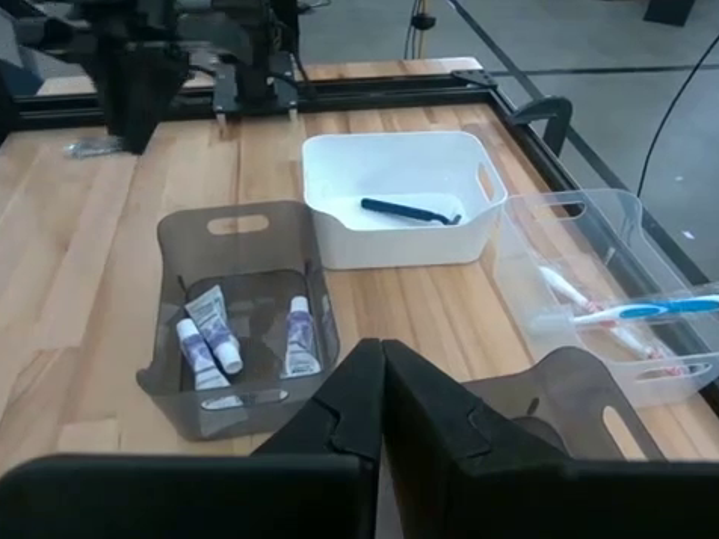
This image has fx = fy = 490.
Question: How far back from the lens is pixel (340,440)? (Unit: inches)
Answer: 2.4 in

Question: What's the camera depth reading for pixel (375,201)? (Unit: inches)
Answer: 22.2 in

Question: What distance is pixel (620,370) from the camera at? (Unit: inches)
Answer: 14.0 in

